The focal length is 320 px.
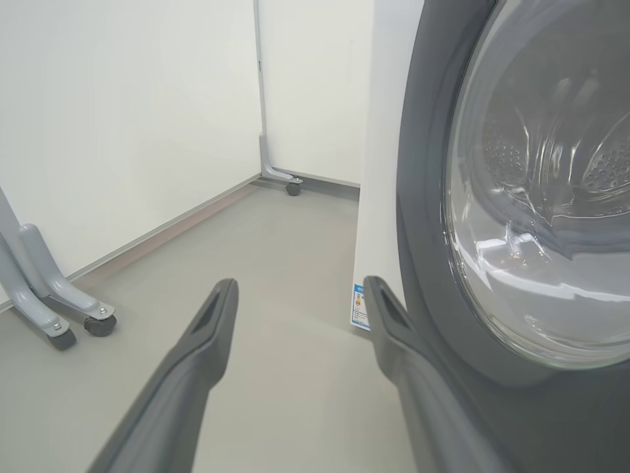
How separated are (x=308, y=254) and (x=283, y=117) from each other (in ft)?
1.769

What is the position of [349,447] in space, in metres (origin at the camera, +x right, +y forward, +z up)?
(0.052, 0.497, -0.321)

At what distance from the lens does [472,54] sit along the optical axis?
1.187 ft

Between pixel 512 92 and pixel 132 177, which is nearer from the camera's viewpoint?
pixel 512 92

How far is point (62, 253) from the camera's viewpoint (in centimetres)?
72.0

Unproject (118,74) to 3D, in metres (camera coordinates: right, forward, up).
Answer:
(-0.463, 0.709, 0.383)

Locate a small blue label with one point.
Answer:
(359, 307)

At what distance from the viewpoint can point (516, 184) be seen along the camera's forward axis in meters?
0.444

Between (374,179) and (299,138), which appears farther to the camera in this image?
(299,138)

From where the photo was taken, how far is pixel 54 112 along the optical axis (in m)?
0.620

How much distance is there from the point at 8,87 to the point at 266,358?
714 millimetres

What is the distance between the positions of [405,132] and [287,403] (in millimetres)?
471

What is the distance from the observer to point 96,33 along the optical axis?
2.095ft

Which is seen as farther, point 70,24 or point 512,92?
point 70,24

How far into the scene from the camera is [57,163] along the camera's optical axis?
2.153 feet

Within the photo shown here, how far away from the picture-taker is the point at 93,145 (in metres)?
0.713

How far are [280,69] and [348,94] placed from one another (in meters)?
0.254

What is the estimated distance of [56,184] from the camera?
669mm
